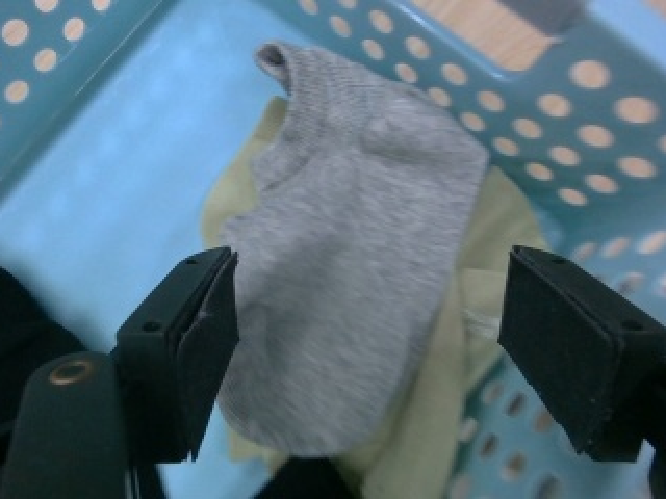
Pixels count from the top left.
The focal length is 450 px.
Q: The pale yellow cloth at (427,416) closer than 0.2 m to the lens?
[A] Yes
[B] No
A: A
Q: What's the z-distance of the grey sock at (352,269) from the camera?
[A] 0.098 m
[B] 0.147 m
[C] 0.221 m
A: B
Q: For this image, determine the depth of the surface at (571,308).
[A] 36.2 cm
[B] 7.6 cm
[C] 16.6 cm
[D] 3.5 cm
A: B
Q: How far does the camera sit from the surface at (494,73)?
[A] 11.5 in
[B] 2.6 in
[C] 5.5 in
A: C
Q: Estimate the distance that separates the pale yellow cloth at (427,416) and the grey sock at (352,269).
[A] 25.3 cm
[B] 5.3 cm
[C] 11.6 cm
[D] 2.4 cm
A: B
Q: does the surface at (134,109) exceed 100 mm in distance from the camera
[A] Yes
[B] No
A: A
